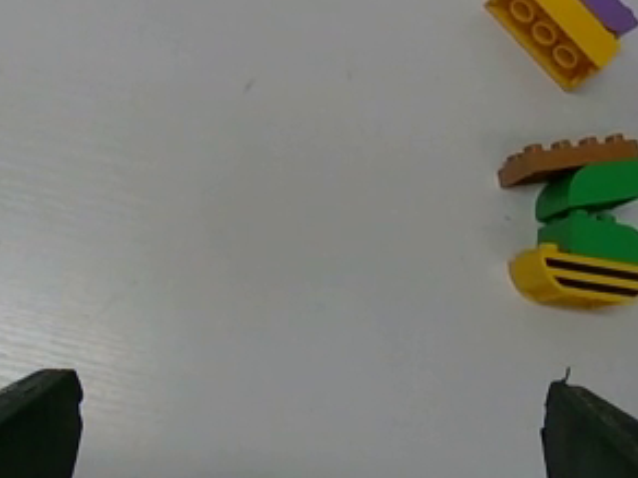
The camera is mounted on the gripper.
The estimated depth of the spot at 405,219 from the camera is four hundred nine millimetres.
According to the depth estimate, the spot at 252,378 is three hundred seventy-two millimetres from the camera.
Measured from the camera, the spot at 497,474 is three hundred ninety-seven millimetres away.
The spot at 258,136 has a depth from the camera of three hundred ninety-six millimetres.
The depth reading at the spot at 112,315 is three hundred sixty-one millimetres.
